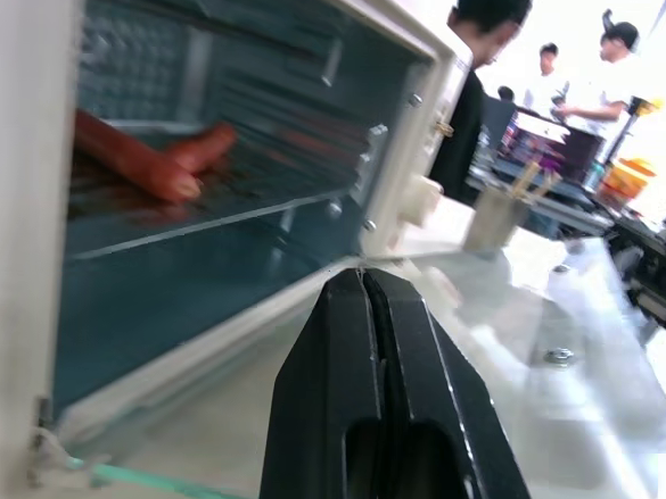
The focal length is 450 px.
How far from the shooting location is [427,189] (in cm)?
39.2

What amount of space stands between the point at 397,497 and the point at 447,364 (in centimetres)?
2.0

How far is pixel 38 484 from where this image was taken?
14.0 centimetres

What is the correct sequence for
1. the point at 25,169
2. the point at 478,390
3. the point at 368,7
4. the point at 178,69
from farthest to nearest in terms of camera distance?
the point at 178,69 > the point at 368,7 > the point at 25,169 > the point at 478,390

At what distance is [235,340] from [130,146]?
12.8 cm

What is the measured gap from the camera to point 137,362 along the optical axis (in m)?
0.222

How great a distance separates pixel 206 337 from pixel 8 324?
0.113m

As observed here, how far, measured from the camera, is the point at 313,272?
381 millimetres

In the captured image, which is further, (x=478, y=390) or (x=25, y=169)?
(x=25, y=169)

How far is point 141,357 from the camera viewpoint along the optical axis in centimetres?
22.6

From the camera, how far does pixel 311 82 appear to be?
38.6 cm

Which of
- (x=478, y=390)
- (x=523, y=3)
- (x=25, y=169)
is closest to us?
(x=478, y=390)

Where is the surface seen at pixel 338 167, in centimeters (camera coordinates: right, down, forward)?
(0.5, -7.1, 39.2)

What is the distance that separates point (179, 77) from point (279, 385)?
391mm

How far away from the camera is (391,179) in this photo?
0.377m

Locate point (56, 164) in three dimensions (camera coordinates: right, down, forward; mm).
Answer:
(-64, -20, 103)

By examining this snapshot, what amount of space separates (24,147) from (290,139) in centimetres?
31.5

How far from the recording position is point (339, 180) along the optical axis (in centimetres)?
39.3

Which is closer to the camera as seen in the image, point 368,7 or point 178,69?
point 368,7

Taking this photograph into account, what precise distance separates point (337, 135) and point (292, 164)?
4.8 cm

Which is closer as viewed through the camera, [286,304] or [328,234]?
[286,304]

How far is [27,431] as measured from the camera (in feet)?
0.430

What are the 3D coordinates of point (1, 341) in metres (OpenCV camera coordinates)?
(-0.087, 0.024, 0.116)
